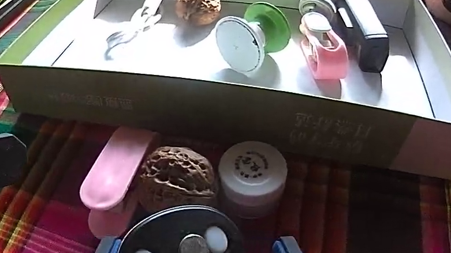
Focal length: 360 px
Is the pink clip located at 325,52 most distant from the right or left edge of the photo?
left
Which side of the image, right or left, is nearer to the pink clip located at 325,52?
right
